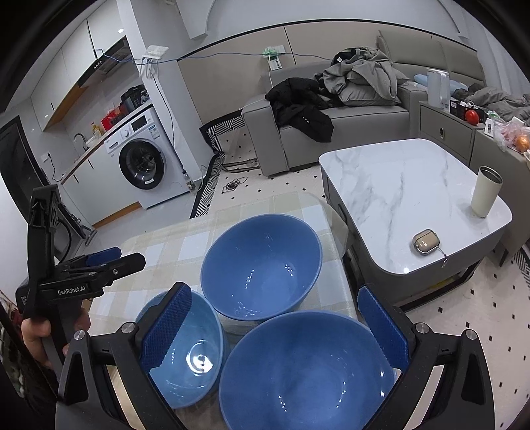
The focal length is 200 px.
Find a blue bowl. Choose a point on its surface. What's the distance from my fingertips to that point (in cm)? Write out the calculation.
Where the fingertips would meet: at (276, 283), depth: about 12.9 cm
Blue bowl: at (264, 265), depth: about 37.7 cm
Ahead = object depth - fingertip depth = 37.7 - 12.9 = 24.8 cm
Right of the fingertips: about -2.0 cm
Down from the fingertips: about 3.5 cm
Total distance = sqrt(ahead^2 + right^2 + down^2) = sqrt(24.8^2 + (-2.0)^2 + 3.5^2) = 25.1 cm
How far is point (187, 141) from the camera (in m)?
1.633
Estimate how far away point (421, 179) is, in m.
0.600
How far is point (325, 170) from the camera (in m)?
0.776
